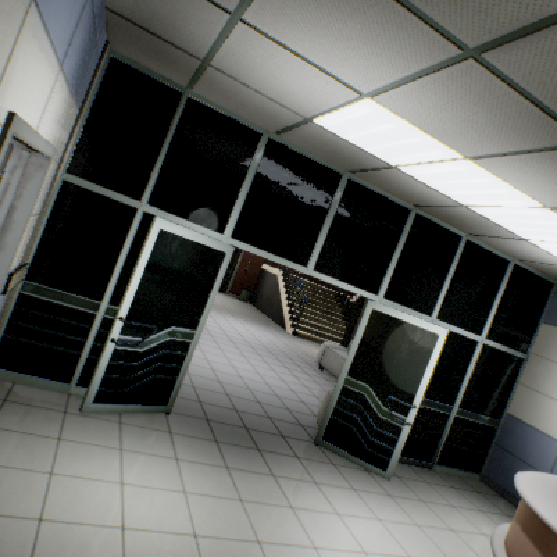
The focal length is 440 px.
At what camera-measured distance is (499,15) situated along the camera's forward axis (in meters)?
1.81

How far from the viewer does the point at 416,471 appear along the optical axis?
6.10 meters

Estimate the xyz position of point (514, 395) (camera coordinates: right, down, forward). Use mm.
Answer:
(3660, 1792, 6748)

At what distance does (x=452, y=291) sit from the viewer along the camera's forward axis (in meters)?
6.07

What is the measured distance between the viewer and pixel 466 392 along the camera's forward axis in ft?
21.2

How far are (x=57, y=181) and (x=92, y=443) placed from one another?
2.37 m

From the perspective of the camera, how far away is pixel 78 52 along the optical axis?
301 cm

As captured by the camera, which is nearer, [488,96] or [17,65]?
[17,65]

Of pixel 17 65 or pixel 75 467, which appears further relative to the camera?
pixel 75 467

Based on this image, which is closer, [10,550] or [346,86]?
[10,550]

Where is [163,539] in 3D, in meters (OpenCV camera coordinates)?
(-0.75, 1.73, 3.01)

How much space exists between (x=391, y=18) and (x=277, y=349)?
939 cm

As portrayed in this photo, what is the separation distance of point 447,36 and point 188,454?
3914 mm

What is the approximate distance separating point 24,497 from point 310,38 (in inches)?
133

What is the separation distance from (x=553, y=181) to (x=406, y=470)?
14.3 feet

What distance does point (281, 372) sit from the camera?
345 inches

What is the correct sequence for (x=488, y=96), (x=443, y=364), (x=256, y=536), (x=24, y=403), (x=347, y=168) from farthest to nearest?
1. (x=443, y=364)
2. (x=347, y=168)
3. (x=24, y=403)
4. (x=256, y=536)
5. (x=488, y=96)

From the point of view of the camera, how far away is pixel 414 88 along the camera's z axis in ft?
8.79

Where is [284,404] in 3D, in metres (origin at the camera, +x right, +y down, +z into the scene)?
(0.11, 1.92, 6.83)

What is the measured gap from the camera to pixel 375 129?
3.58 metres

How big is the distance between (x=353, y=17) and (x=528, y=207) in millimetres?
2716

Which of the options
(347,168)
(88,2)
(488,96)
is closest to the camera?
(488,96)

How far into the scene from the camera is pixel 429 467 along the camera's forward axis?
6.41 m
